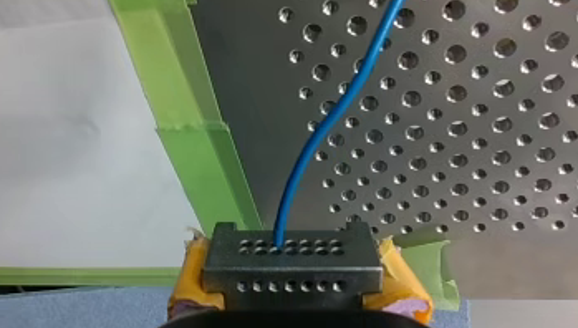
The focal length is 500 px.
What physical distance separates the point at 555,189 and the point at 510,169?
0.03 m

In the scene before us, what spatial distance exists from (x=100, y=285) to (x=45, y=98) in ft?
0.62

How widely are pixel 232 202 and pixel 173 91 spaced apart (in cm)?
8.3

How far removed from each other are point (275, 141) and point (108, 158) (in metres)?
0.11

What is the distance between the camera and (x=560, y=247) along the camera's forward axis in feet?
0.95

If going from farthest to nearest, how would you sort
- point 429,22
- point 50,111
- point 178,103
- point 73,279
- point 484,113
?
1. point 73,279
2. point 50,111
3. point 178,103
4. point 484,113
5. point 429,22

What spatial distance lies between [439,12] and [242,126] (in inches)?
4.54

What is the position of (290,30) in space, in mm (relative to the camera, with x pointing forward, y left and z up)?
(233, -1, 61)

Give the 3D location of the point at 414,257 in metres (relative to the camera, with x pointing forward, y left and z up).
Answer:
(0.307, -0.078, -0.058)

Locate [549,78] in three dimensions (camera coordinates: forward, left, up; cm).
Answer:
(23.1, -11.8, 3.9)

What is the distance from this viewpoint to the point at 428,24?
0.22m

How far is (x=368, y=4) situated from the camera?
0.22 metres

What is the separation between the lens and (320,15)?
0.743ft

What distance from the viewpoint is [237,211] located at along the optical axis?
0.32 metres

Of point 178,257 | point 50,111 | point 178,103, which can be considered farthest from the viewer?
point 178,257

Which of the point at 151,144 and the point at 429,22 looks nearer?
the point at 429,22

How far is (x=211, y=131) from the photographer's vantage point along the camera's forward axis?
0.924 feet

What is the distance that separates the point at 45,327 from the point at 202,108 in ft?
0.98

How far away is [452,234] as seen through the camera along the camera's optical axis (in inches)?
11.72

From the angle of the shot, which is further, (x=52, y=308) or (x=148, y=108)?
(x=52, y=308)

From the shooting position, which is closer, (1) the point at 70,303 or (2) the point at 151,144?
(2) the point at 151,144

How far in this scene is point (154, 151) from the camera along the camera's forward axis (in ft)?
0.99

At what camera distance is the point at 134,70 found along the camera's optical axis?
10.42 inches
